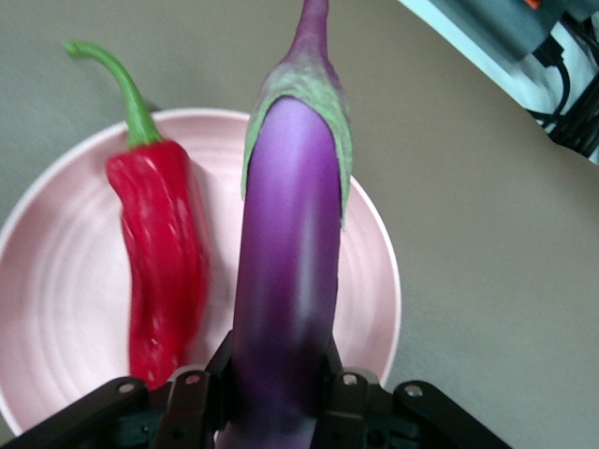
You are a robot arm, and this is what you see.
1. Which one is less deep in the scene, the long purple eggplant near (291, 262) or the pink plate near (56, 280)?
long purple eggplant
2. At what distance from the camera does the red chili pepper near (165, 262) appear in m?
0.162
3. Find the depth of pixel (37, 86). In m, please.
0.191
4. How far is the red chili pepper near (165, 262) located from pixel (12, 166) in m?
0.104
5. What is the distance between the camera and pixel (17, 387) in m?
0.164
6. Is the distance from the camera to pixel (166, 256) smaller than the distance from the camera to pixel (241, 243)? True or false?
False.
7. Guess how far pixel (12, 166) is from the lens. In m, please.
0.187
8. What is the distance between the camera and pixel (491, 64) in m?
0.260
